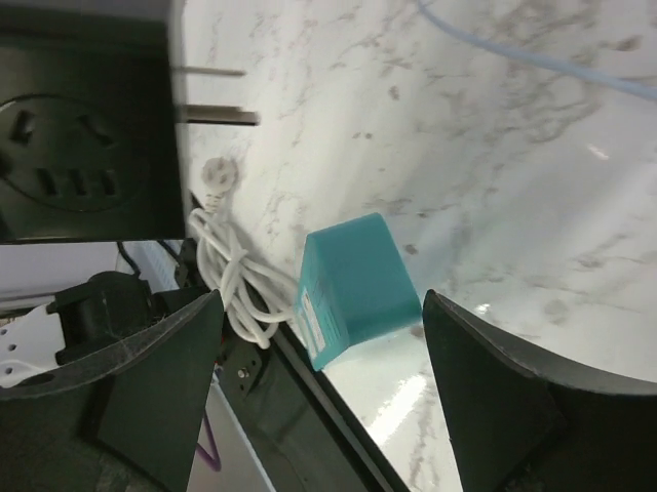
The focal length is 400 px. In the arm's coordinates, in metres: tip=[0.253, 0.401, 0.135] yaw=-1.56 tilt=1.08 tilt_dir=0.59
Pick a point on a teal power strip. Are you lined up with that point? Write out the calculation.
Teal power strip: pixel (354, 282)
Spot straight below the gripper: (342, 299)
Error right in the image ~ 0.002 m
Error up in the image ~ 0.007 m
Image right, in the arm's axes = (cos(yaw), sin(yaw)) = (cos(-1.56), sin(-1.56)) = (0.011, -1.000)
Image up, in the arm's axes = (-sin(yaw), cos(yaw)) = (1.000, 0.011)
Move = error right * image right + error up * image up = 0.002 * (0.011, -1.000) + 0.007 * (1.000, 0.011) = (0.007, -0.002) m
New position = tip + move = (0.253, 0.401) + (0.007, -0.002) = (0.260, 0.399) m
Distance to move = sqrt(0.007**2 + (-0.002)**2) = 0.007 m
Lined up (within 0.02 m)? 0.007 < 0.02, so yes
